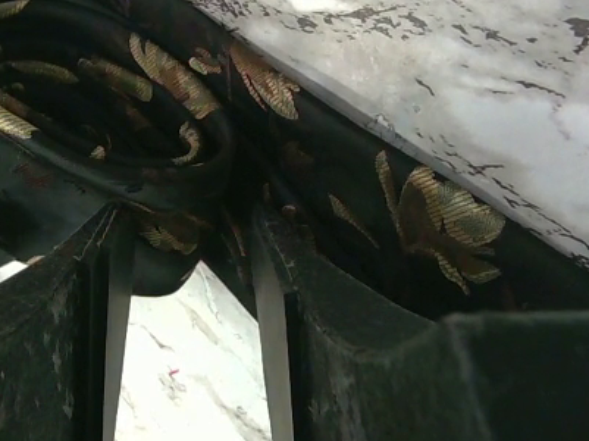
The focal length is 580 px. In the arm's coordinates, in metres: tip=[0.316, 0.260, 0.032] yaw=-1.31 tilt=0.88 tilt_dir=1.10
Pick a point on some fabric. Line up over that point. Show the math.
Fabric: at (72, 87)
Going straight down, the gripper lands at: (190, 217)
Gap right in the picture ≈ -0.041 m
Gap up in the picture ≈ 0.029 m
Picture right, in the arm's axes = (cos(yaw), sin(yaw)) = (cos(-1.31), sin(-1.31)) = (0.258, -0.966)
Picture up, in the arm's axes = (-sin(yaw), cos(yaw)) = (0.966, 0.258)
Move = gap right * picture right + gap up * picture up = -0.041 * (0.258, -0.966) + 0.029 * (0.966, 0.258) = (0.017, 0.047) m
Target = tip + move = (0.316, 0.260) + (0.017, 0.047) = (0.333, 0.307) m
Distance to move = sqrt(0.017^2 + 0.047^2) = 0.050 m
Lined up before the move (within 0.02 m)? 0.050 >= 0.02, so no
